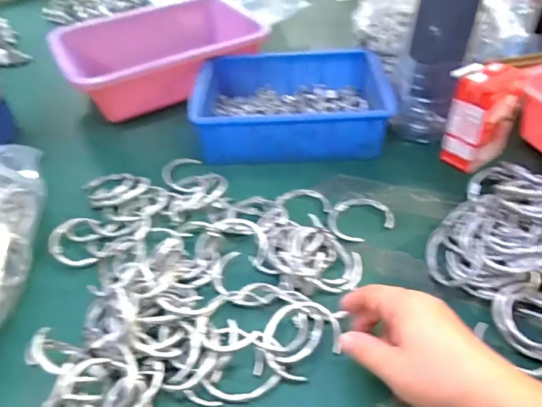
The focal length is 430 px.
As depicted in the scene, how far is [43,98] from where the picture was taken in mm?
687

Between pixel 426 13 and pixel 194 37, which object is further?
pixel 194 37

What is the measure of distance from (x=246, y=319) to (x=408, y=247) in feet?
0.584

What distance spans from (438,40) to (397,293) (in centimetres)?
36.2

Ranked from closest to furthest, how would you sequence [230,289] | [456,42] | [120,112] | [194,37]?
[230,289] → [456,42] → [120,112] → [194,37]

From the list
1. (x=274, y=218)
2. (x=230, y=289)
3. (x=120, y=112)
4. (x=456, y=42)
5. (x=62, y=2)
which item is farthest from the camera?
(x=62, y=2)

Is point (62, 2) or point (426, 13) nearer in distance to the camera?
point (426, 13)

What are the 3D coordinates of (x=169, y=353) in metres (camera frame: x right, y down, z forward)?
(-0.081, 0.119, 0.339)

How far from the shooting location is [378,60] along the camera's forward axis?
0.569 meters

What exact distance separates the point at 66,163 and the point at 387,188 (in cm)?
40.6

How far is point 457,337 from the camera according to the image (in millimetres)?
277

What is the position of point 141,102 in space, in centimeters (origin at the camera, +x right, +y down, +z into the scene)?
(-18.8, -14.6, 61.8)

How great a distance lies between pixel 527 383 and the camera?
10.12 inches

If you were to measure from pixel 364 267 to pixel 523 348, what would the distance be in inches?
5.59

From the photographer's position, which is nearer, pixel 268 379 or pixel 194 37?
pixel 268 379

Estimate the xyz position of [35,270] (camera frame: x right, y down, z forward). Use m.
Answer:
(-0.236, 0.067, 0.427)

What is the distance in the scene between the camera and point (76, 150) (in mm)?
577

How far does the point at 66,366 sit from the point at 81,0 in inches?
34.12

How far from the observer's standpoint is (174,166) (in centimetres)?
53.6

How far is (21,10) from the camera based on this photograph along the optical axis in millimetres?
978

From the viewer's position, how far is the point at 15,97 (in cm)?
67.9

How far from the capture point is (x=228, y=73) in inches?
24.16

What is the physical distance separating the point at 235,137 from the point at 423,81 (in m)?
0.251
